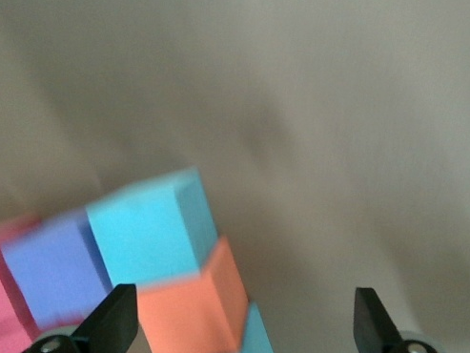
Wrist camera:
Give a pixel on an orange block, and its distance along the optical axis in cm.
(191, 310), 24 cm

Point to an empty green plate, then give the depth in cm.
not in frame

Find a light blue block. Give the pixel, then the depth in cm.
(153, 229), 23 cm

